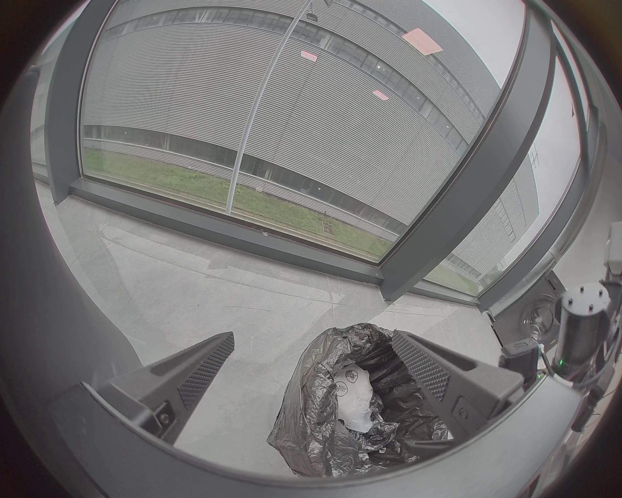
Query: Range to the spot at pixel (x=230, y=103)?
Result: 315 millimetres
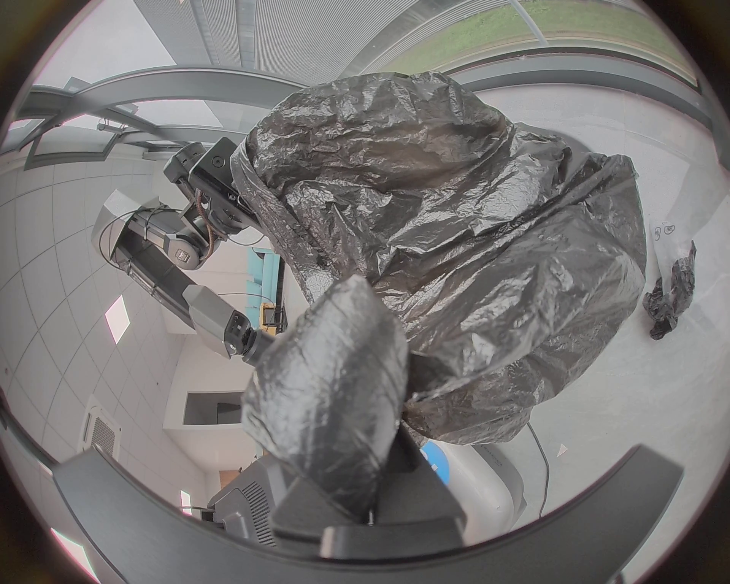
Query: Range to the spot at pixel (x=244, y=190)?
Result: 122 millimetres
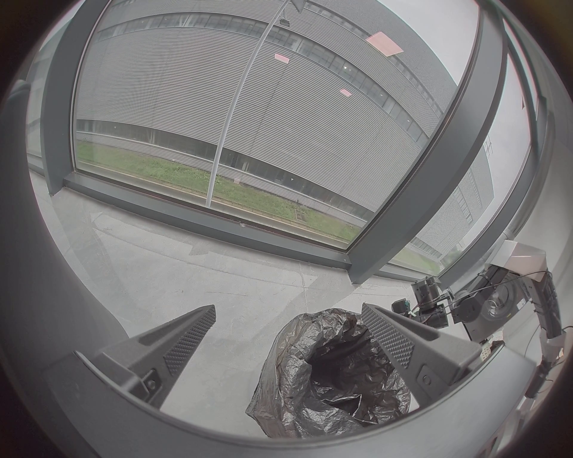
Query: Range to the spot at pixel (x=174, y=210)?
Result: 464 millimetres
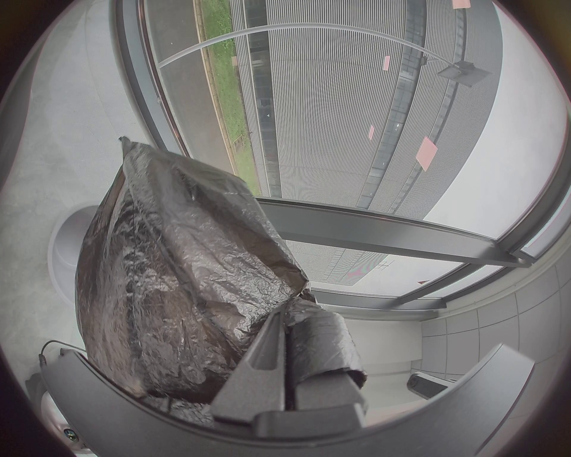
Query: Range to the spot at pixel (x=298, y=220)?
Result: 656 millimetres
